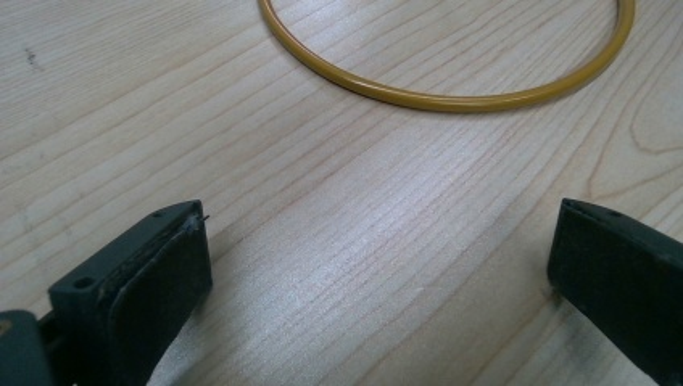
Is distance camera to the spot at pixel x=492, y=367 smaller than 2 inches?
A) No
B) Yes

A

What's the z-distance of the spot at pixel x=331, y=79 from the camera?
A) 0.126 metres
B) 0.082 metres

A

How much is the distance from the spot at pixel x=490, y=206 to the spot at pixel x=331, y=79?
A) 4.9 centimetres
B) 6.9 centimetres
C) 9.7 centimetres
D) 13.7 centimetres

B

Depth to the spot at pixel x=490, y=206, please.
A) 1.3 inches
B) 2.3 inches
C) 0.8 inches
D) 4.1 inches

D

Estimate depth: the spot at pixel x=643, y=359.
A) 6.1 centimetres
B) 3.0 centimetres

A

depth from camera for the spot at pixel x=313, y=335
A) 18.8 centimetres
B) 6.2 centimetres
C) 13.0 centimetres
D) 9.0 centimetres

D

